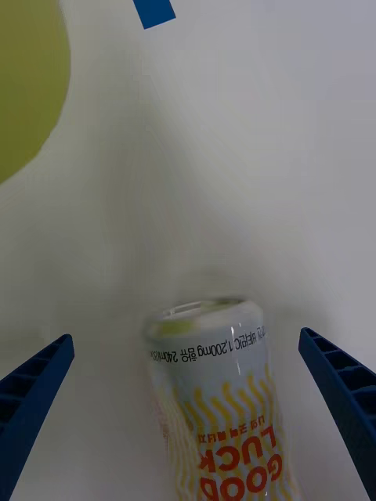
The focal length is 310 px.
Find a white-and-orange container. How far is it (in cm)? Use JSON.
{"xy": [215, 391], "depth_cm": 10.5}
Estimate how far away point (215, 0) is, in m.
0.17
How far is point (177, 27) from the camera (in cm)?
16.9
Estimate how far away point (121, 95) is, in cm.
16.7
